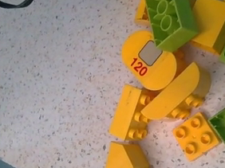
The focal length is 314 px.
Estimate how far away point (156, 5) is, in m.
0.276
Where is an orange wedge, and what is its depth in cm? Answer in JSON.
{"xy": [125, 166], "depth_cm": 27.0}
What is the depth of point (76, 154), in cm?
33.6
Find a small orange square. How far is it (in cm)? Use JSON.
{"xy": [197, 134], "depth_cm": 26.6}
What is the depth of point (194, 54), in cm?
29.0
